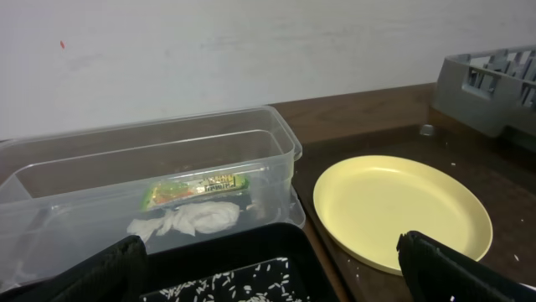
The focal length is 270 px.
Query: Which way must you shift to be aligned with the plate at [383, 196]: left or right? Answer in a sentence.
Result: In the photo, the plate at [383, 196] is found to the right of the gripper.
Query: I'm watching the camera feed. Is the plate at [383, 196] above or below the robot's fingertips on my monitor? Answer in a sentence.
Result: The plate at [383, 196] appears above the robot's fingertips in the image.
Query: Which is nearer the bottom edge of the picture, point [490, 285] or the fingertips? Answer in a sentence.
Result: Point [490, 285] is nearer the bottom of the picture than the fingertips.
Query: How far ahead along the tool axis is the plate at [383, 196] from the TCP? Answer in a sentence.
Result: Looking down the gripper's axis, the fingertips are behind the plate at [383, 196] by 0.212 m.
